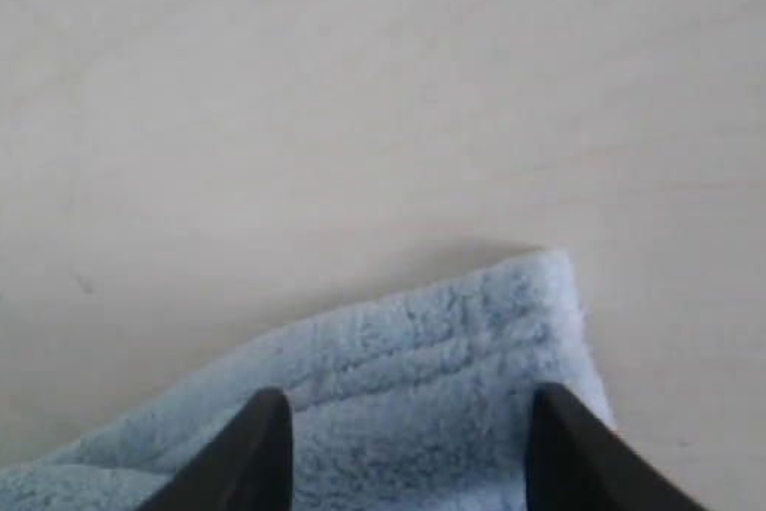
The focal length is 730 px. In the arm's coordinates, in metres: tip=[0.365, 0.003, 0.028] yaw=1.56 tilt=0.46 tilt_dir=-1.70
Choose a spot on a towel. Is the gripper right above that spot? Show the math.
Towel: pixel (409, 386)
Where the gripper would land: (454, 391)
Error right in the image ≈ -0.009 m
Error up in the image ≈ -0.001 m
Image right, in the arm's axes = (cos(yaw), sin(yaw)) = (cos(1.56), sin(1.56)) = (0.011, 1.000)
Image up, in the arm's axes = (-sin(yaw), cos(yaw)) = (-1.000, 0.011)
Move = error right × image right + error up × image up = -0.009 × (0.011, 1.000) + (-0.001) × (-1.000, 0.011) = (0.001, -0.009) m
Goal = tip + move = (0.365, 0.003) + (0.001, -0.009) = (0.366, -0.006) m
Length of the move = √(0.001² + (-0.009)²) = 0.009 m
Lined up (within 0.02 m)? 0.009 < 0.02, so yes
